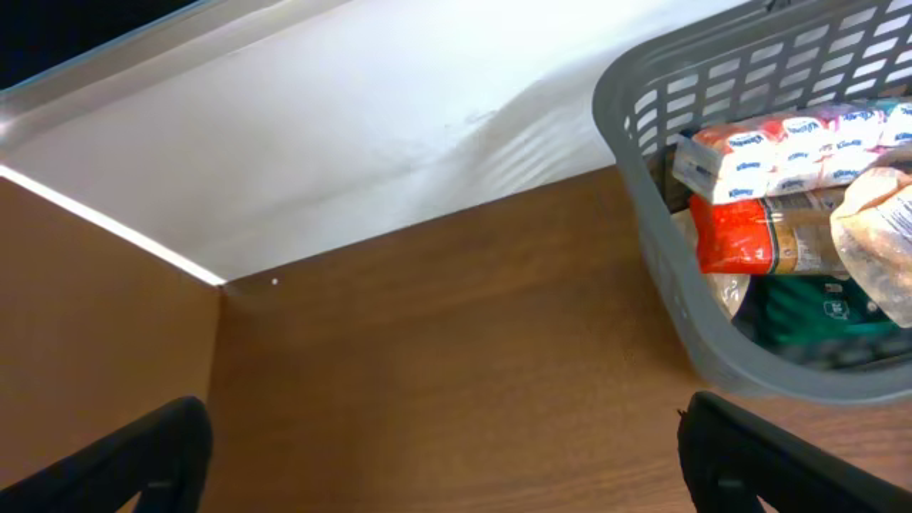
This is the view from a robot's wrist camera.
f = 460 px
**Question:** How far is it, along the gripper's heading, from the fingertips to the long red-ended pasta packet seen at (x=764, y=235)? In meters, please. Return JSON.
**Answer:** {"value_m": 0.314}

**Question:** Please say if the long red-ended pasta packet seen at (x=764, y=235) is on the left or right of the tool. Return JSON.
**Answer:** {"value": "right"}

